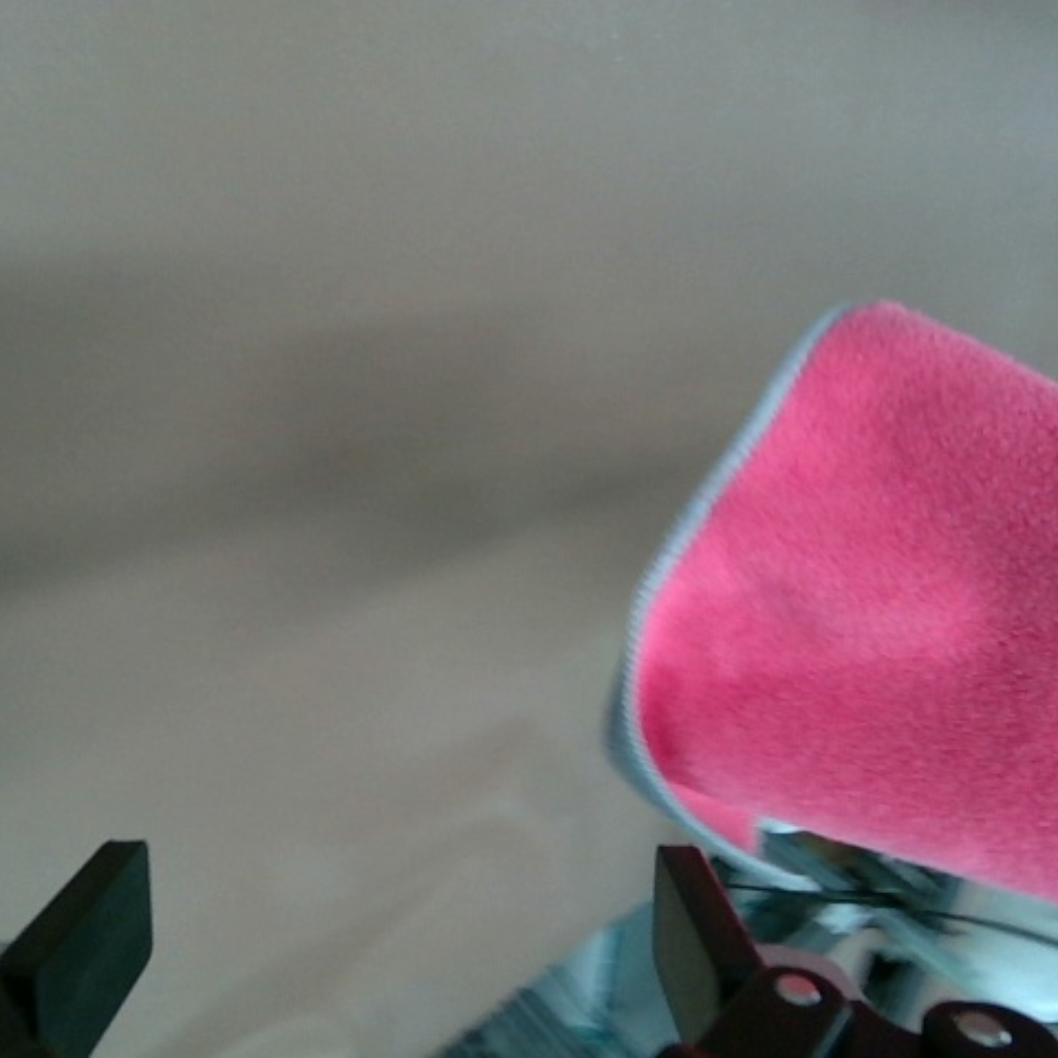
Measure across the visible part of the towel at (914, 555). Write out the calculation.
Real size: about 14.4 cm
Opposite edges: (881, 850), (941, 324)
Size in pixels = sqrt((941 - 881)^2 + (850 - 324)^2) = 529 px
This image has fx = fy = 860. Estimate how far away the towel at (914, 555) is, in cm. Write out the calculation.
Depth = focal length * real size / size in pixels = 860 * 14.4 / 529 = 23.4 cm
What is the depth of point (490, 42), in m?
0.50
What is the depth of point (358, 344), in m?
0.52
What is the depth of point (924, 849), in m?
0.21
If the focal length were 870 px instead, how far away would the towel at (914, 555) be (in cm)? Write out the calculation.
Depth = focal length * real size / size in pixels = 870 * 14.4 / 529 = 23.7 cm
